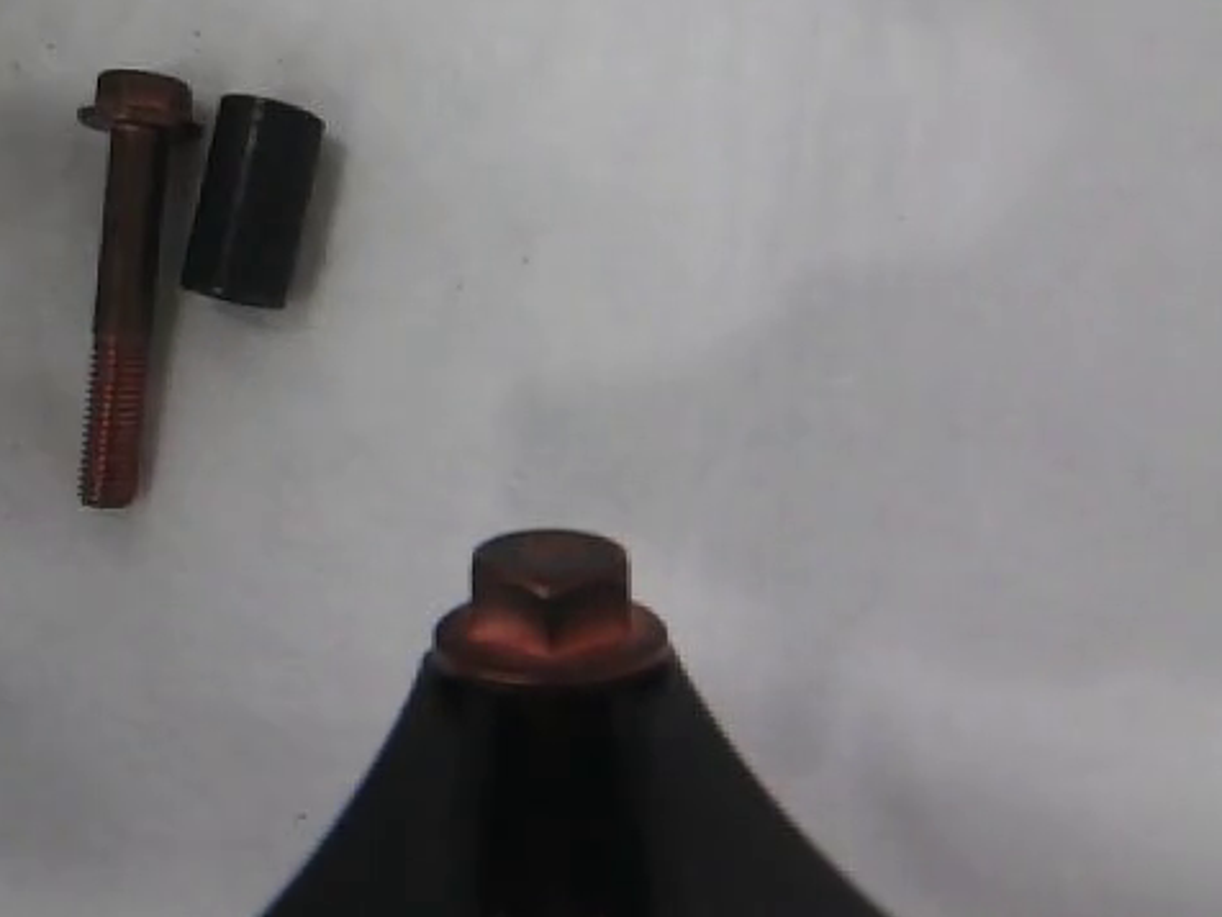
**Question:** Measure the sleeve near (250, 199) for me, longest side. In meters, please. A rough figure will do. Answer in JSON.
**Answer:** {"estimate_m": 0.03}

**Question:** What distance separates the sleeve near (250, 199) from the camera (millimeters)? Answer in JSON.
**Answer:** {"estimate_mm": 198}

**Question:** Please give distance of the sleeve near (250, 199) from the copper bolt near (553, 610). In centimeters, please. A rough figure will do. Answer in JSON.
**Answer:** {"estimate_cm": 12}

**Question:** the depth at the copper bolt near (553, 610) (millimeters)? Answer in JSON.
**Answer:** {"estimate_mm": 95}

